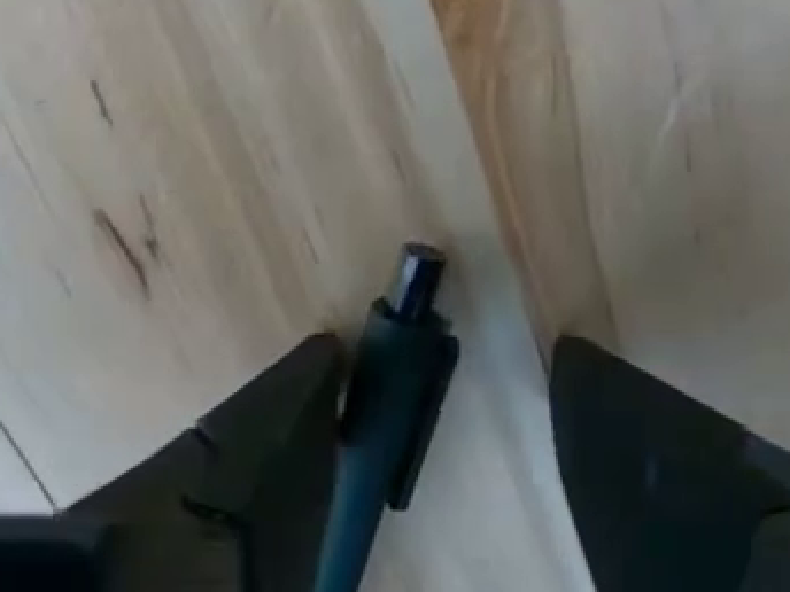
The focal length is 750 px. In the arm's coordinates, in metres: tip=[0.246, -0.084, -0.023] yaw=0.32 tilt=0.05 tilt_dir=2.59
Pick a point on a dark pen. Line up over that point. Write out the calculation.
Dark pen: at (391, 395)
Going straight down, the gripper lands at: (457, 373)
Offset right in the picture ≈ -0.009 m
Offset up in the picture ≈ 0.003 m
Picture right, in the arm's axes = (cos(yaw), sin(yaw)) = (cos(0.32), sin(0.32)) = (0.949, 0.315)
Picture up, in the arm's axes = (-sin(yaw), cos(yaw)) = (-0.315, 0.949)
Move = offset right × picture right + offset up × picture up = -0.009 × (0.949, 0.315) + 0.003 × (-0.315, 0.949) = (-0.009, 0.000) m
Target = tip + move = (0.246, -0.084) + (-0.009, 0.000) = (0.237, -0.084) m
Length of the move = √((-0.009)² + 0.000²) = 0.009 m
Lined up already (within 0.02 m)? 0.009 < 0.02, so yes
